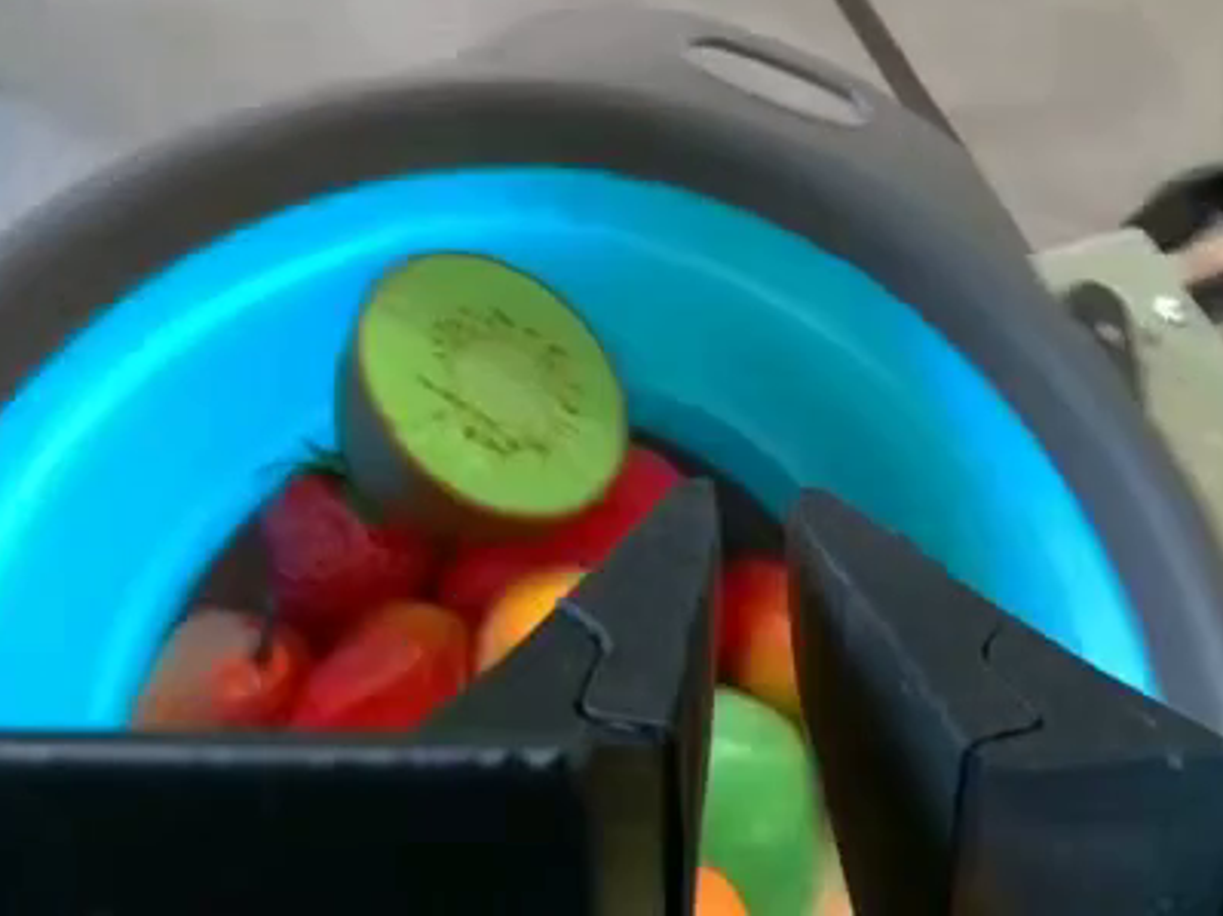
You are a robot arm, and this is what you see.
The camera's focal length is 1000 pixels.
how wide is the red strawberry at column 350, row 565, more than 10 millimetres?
Yes.
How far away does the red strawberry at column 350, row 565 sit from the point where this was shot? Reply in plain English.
The depth of the red strawberry at column 350, row 565 is 6.6 inches.
